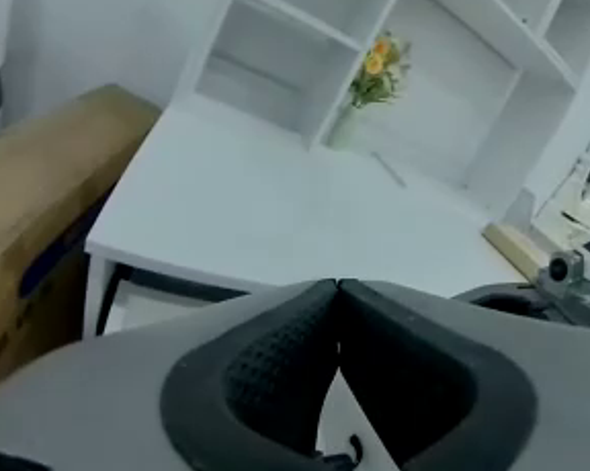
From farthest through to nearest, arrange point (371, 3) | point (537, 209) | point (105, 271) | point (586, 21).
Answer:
point (537, 209)
point (586, 21)
point (371, 3)
point (105, 271)

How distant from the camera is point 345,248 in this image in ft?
1.46

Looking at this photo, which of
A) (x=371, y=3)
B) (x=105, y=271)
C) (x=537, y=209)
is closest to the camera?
(x=105, y=271)

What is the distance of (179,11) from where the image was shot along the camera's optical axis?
1.970ft

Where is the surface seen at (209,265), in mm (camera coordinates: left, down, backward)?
(83, 31, -314)

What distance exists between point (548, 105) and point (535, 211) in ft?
2.73

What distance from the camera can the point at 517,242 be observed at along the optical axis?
2.382ft

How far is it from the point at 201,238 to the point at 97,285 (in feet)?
0.43

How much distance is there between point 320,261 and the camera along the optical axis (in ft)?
1.31

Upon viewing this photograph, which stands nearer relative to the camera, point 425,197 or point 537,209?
point 425,197

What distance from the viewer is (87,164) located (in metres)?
0.44

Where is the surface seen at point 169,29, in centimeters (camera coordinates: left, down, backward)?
(33.2, -48.0, -62.6)

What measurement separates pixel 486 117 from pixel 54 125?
1269mm

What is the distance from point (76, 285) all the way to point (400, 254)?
1.944ft

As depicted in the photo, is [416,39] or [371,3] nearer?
[371,3]

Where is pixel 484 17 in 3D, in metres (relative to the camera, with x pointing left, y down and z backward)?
(-0.513, -0.558, -0.586)

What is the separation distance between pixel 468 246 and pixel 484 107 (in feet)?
2.02

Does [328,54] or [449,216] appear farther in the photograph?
[449,216]

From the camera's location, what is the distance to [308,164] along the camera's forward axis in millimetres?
628

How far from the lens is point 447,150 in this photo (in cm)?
101.1

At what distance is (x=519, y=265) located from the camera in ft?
2.26

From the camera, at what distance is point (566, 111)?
2.346ft

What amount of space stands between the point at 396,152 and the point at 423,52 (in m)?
0.35
